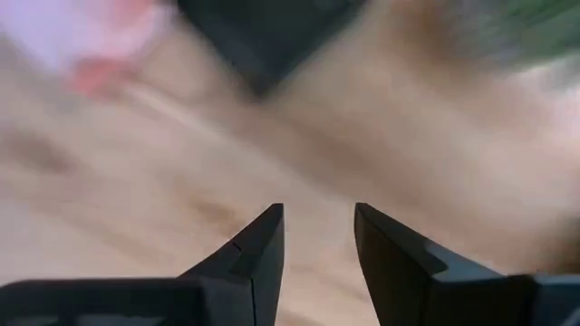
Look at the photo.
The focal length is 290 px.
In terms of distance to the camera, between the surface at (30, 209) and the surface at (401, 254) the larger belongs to the surface at (30, 209).
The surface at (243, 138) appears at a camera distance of 191 millimeters.
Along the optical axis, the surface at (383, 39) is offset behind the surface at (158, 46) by 30 millimeters.
